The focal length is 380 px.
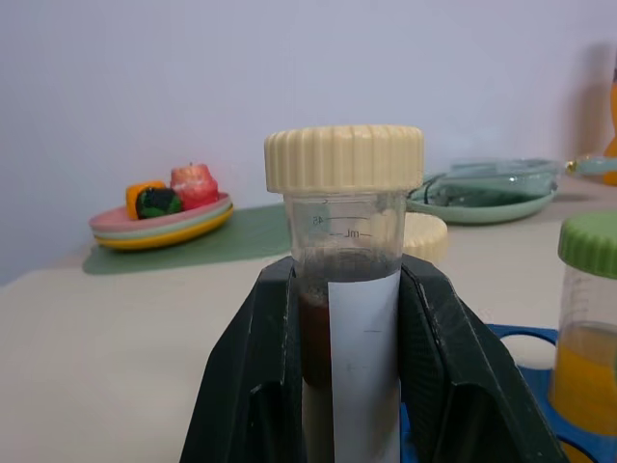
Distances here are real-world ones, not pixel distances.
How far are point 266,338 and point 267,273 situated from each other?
0.021 m

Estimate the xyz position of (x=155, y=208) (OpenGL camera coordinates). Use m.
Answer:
(-0.195, 0.032, -0.487)

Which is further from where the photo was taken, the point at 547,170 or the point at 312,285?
the point at 547,170

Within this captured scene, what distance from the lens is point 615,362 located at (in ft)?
0.397

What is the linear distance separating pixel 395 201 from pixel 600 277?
0.082m

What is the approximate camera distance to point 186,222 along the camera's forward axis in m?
0.472

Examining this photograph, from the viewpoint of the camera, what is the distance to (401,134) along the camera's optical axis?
0.231 ft

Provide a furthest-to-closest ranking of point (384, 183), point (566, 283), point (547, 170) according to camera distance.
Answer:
point (547, 170)
point (566, 283)
point (384, 183)

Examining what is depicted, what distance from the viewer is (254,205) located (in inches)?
24.13

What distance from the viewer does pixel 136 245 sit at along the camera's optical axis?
46.3 centimetres

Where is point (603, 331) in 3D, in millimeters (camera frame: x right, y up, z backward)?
(94, -31, -120)

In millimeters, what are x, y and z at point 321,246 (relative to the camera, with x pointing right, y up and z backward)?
(3, -3, -76)

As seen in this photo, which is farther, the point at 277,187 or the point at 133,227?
the point at 133,227

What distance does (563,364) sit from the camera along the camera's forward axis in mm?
132

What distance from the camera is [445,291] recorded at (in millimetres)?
72

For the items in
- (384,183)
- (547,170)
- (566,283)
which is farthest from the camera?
(547,170)

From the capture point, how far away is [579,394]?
5.11 inches

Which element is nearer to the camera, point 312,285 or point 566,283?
point 312,285

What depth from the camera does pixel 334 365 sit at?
0.254 feet

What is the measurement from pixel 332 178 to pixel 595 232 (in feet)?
0.314

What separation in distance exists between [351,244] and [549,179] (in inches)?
17.90

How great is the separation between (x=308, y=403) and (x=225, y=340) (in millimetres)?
29
